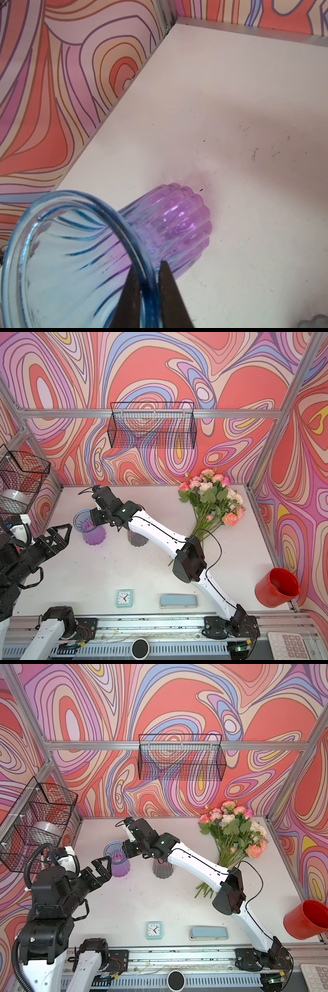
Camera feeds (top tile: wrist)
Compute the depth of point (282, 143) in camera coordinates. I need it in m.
I'd estimate 0.300 m.
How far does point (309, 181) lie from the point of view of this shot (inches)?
Estimated at 10.7 in.
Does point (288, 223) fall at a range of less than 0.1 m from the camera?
no
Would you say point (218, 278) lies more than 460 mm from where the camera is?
no
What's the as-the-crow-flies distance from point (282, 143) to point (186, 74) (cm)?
Somewhere around 22.5 cm.
